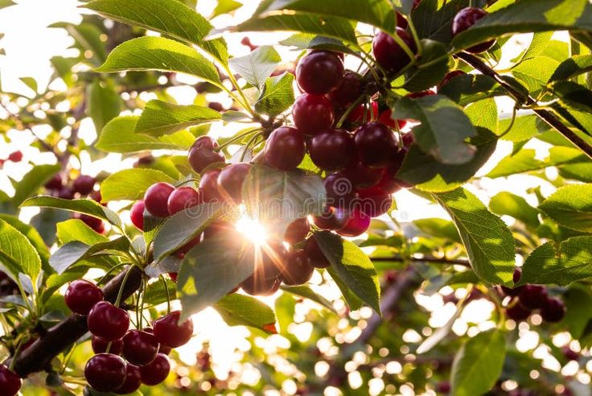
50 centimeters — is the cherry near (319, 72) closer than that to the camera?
yes

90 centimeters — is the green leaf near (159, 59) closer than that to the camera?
yes

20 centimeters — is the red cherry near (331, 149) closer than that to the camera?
no

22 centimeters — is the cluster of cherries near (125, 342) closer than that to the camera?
no

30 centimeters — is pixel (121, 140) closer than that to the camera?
no

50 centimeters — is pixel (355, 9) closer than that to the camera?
yes

